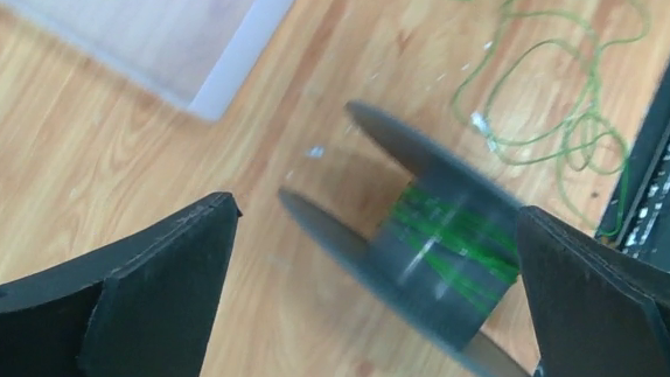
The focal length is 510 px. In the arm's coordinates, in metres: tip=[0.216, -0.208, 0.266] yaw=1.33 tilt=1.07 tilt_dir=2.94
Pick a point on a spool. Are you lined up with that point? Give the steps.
Spool: at (390, 260)
Going straight down, the gripper lands at: (394, 226)
Offset right in the picture ≈ -0.001 m
Offset up in the picture ≈ -0.018 m
Picture right, in the arm's axes = (cos(yaw), sin(yaw)) = (cos(1.33), sin(1.33)) = (0.238, 0.971)
Picture up, in the arm's axes = (-sin(yaw), cos(yaw)) = (-0.971, 0.238)
Move = offset right * picture right + offset up * picture up = -0.001 * (0.238, 0.971) + (-0.018) * (-0.971, 0.238) = (0.017, -0.005) m
Goal = tip + move = (0.216, -0.208) + (0.017, -0.005) = (0.233, -0.213) m
Distance to move = sqrt(0.017^2 + (-0.005)^2) = 0.018 m
Lined up (within 0.02 m)? 0.018 < 0.02, so yes
